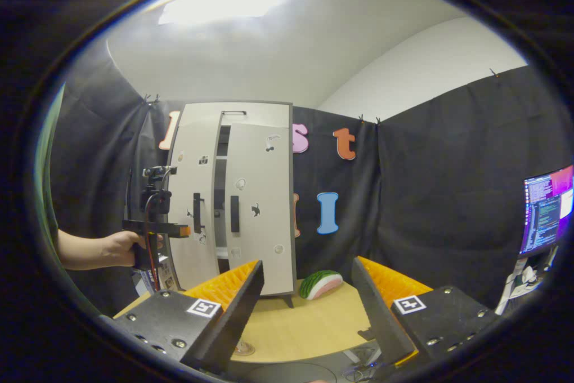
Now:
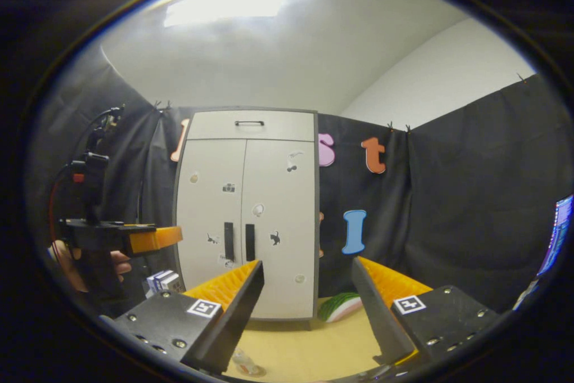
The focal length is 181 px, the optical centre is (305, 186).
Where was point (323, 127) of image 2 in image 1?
[298, 118]
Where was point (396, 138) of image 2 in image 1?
[366, 129]
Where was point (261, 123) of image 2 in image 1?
[244, 113]
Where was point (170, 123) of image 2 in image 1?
[158, 115]
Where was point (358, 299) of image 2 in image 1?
[337, 278]
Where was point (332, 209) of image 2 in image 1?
[306, 191]
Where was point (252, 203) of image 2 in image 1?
[235, 178]
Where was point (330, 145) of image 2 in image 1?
[304, 134]
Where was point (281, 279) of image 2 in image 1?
[261, 248]
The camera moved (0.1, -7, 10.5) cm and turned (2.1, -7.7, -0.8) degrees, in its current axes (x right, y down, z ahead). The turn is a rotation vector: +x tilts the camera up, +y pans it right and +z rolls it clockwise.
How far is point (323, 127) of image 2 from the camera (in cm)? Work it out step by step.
In image 1: (298, 118)
Lens distortion: too large to triangulate
Depth by eye ≈ 116.5 cm
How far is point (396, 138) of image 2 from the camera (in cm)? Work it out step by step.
In image 1: (366, 129)
Lens distortion: too large to triangulate
Depth by eye ≈ 131.4 cm
